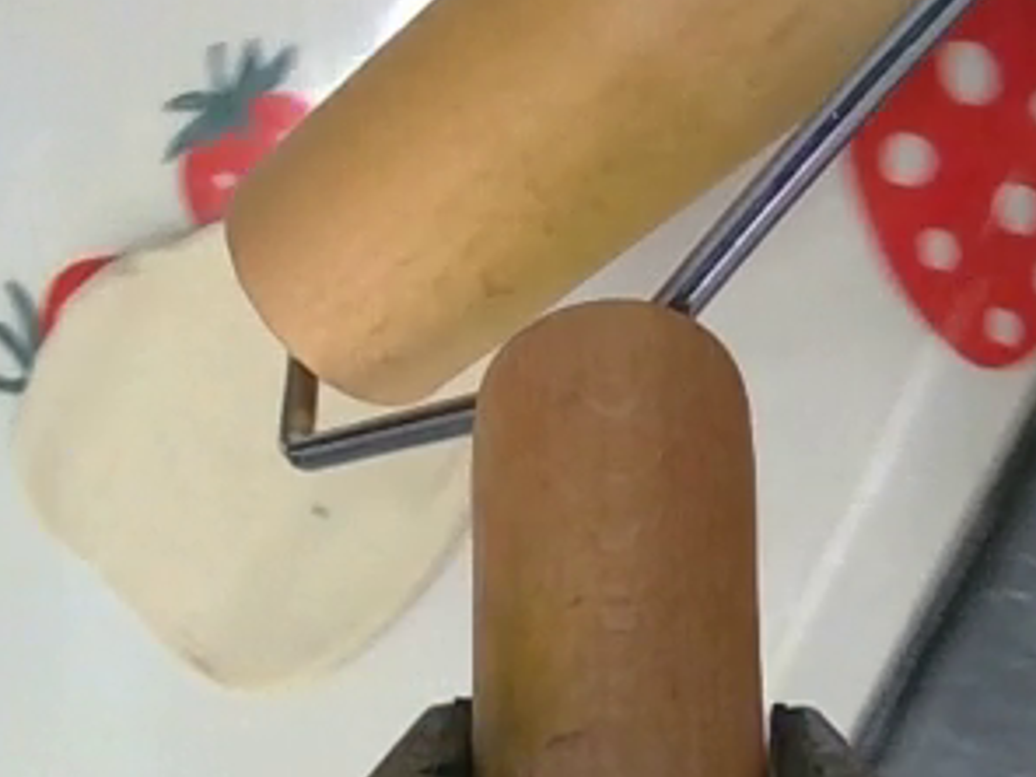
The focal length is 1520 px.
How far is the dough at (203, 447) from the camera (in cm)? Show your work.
Physical size ≈ 8.3 cm
Edge pixels: (57, 324), (399, 613)
Size in the image = sqrt((399 - 57)^2 + (613 - 324)^2) = 448 px
Depth = focal length * physical size / size in the image = 1520 * 8.3 / 448 = 28.2 cm
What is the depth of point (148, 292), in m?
0.276
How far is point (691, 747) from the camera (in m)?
0.123
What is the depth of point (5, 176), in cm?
27.6
